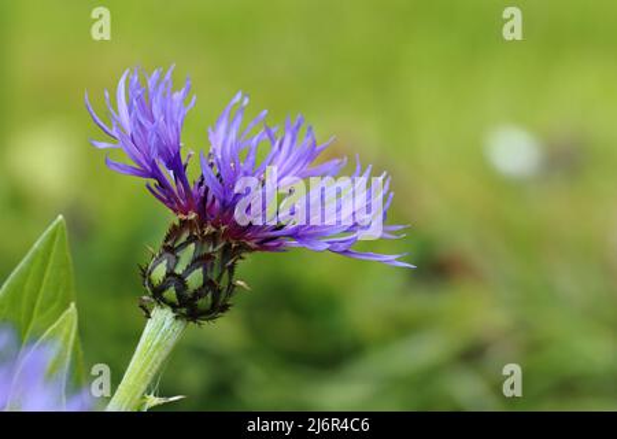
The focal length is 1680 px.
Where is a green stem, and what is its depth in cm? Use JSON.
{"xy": [147, 358], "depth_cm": 29.1}
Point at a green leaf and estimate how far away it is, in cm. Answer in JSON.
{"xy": [62, 346], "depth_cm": 29.4}
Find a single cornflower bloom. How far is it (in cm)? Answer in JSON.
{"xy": [235, 192], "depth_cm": 29.5}
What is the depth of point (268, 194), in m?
0.30
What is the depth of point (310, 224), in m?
0.30
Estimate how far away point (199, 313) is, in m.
0.29
